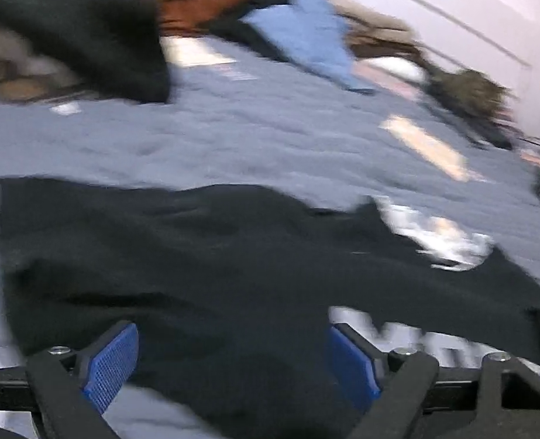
Camera distance of the black T-shirt at (221,271)? (Unit: m)
approx. 0.296 m
Camera-to-point (213,353) range? (Unit: m)
approx. 0.235 m
Please compute the straight-line distance between point (346,283) and the black T-shirt at (221,271). (Unit: m)
approx. 0.107 m
Please determine how far apart point (521,63) and point (407,322) are. (Unit: m)
approx. 1.822 m
I need to know which is nearer the camera, point (407,322) or point (473,52).
point (407,322)
Does point (521,63) fall at a range of less than 0.89 m from the camera?
no
Depth to point (292,138), please. (Unit: m)
approx. 0.573 m
From the camera's viewpoint, is point (222,99) closer in than point (346,283)?
no
